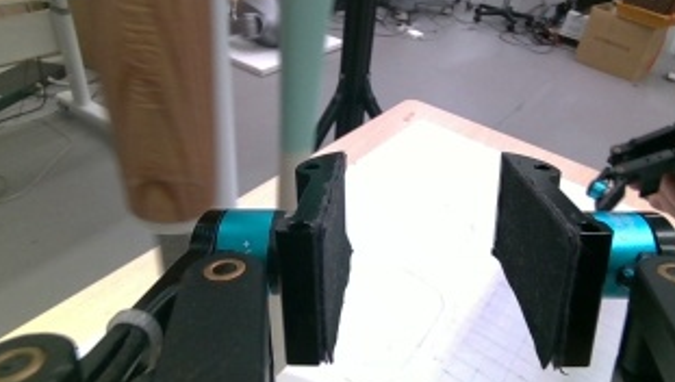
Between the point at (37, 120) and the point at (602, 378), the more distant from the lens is the point at (37, 120).
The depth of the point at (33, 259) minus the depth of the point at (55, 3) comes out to -1.0 ft.
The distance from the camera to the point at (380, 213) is 2.0 ft.
